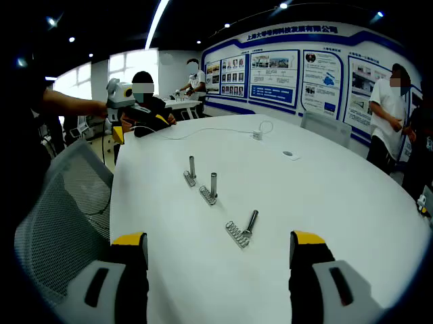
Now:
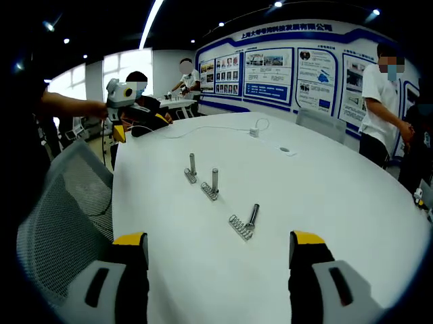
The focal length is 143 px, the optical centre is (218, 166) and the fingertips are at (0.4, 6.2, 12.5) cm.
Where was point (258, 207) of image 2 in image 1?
[257, 213]
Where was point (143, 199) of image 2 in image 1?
[141, 201]
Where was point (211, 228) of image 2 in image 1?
[207, 233]
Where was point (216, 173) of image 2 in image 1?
[215, 177]
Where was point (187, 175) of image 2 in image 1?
[186, 177]
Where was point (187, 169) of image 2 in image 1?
[187, 171]
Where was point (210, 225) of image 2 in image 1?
[206, 230]
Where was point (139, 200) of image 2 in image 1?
[137, 202]
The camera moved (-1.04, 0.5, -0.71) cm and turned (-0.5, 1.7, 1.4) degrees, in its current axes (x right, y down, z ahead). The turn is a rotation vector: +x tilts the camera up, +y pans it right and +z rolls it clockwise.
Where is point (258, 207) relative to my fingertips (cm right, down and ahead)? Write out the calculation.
In image 1: (257, 213)
Lens distortion: small
Without the rotation = (257, 213) rotated by (0.5, -1.7, -1.4) degrees = (253, 210)
Disparity in x = 253 - 258 = -5 px, too small to triangulate
Estimated depth ≈ 26.5 cm
Right of the camera ≈ 7.8 cm
Down from the camera ≈ 8.0 cm
From the fingertips = (right, down, depth) - fingertips = (7.8, 8.0, 26.5) - (0.4, 6.2, 12.5) = (7.4, 1.8, 14.0) cm
If I closed now, would that point be between the fingertips? no
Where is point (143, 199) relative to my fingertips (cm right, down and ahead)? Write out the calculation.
In image 1: (141, 201)
Lens distortion: too large to triangulate
Estimated depth ≈ 28.1 cm
Right of the camera ≈ -16.9 cm
Down from the camera ≈ 7.3 cm
From the fingertips = (right, down, depth) - fingertips = (-16.9, 7.3, 28.1) - (0.4, 6.2, 12.5) = (-17.3, 1.1, 15.6) cm
If I closed now, would that point be between the fingertips? no
